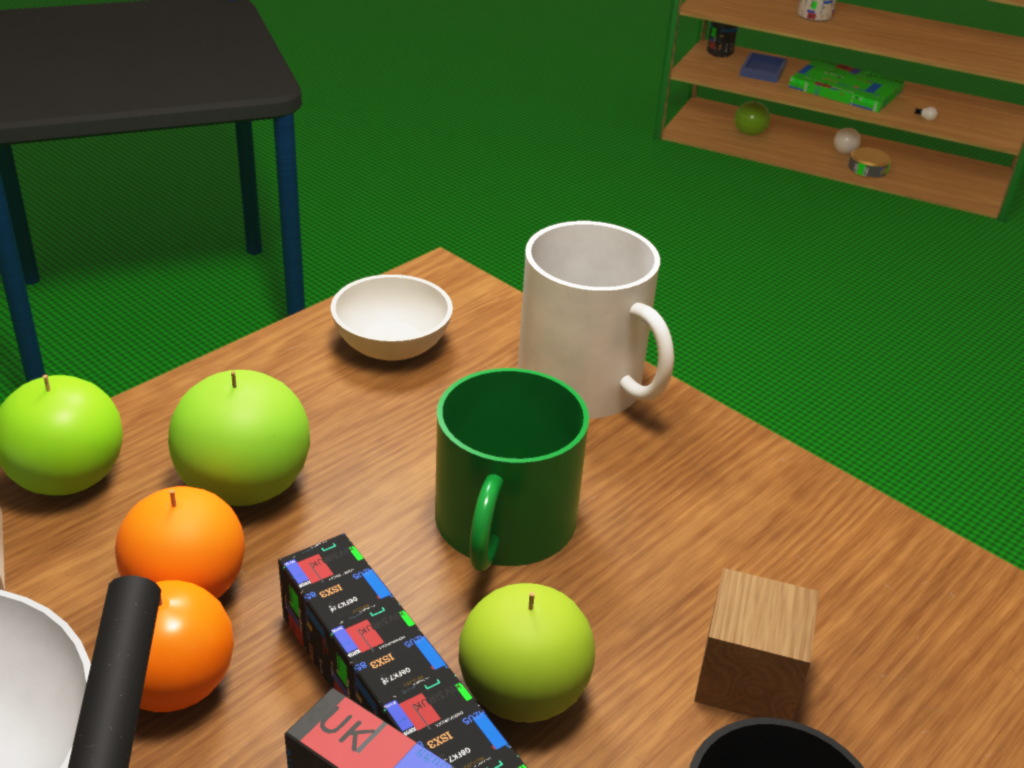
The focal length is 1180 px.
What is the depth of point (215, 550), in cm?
61.1
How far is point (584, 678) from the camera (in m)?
0.571
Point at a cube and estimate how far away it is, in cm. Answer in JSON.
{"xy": [757, 646], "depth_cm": 57.5}
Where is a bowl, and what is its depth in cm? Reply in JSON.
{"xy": [391, 315], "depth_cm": 86.7}
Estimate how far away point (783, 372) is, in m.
1.919
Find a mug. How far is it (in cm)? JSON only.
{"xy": [592, 319], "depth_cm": 74.5}
